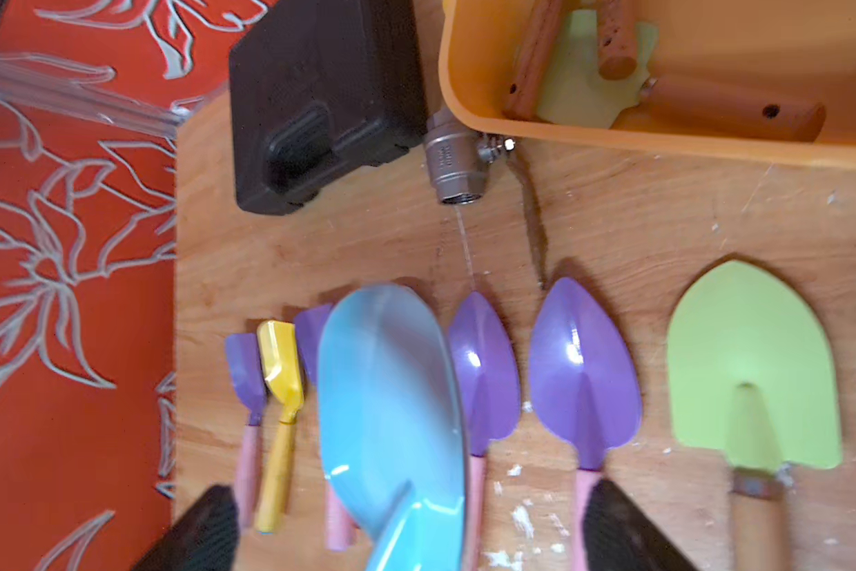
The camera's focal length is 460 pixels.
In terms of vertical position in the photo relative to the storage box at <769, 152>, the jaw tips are further down.
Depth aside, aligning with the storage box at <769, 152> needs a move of 147 mm to the right and 33 mm up.
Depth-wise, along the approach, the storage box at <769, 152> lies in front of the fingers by 128 mm.
